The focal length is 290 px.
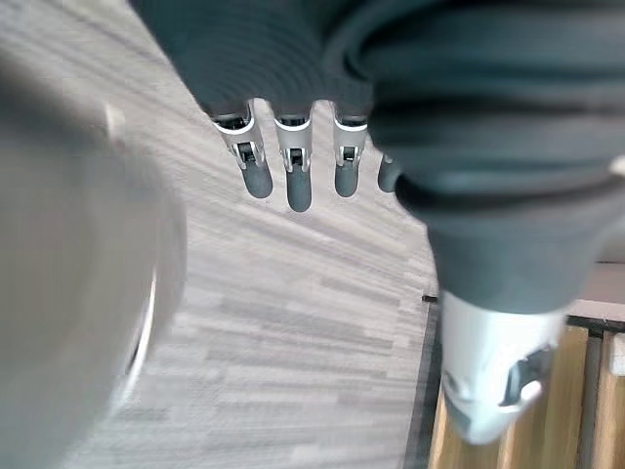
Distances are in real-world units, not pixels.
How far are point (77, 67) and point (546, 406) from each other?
1.21 m

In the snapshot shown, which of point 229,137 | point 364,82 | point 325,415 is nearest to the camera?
point 364,82

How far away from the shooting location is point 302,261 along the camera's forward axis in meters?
0.71

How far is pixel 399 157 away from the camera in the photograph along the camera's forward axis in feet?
0.20

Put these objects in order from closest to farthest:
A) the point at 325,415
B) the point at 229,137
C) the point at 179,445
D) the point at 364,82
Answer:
the point at 364,82 → the point at 229,137 → the point at 179,445 → the point at 325,415

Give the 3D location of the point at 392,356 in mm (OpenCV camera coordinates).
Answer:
(211, 339, 885)

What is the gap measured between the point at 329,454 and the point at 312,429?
3.89 inches

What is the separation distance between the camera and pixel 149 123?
51.8cm

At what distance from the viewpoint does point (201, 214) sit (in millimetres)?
572

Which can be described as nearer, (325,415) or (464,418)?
(464,418)

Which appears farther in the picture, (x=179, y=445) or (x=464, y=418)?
(x=179, y=445)

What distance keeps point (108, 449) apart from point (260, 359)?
0.29 m

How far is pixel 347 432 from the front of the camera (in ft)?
2.59

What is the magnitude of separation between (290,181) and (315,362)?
0.66 metres

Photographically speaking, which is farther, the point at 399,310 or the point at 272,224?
the point at 399,310

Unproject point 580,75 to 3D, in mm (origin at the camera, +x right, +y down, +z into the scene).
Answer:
(38, -25, 44)

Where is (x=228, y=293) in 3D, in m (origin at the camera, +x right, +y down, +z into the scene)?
(-0.193, 0.104, 0.606)

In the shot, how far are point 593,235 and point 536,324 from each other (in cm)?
2.2

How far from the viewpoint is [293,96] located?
80 mm

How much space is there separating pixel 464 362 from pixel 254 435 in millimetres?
707

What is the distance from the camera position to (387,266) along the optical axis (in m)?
0.87

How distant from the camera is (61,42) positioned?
44.5cm

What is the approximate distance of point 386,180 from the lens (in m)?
0.16
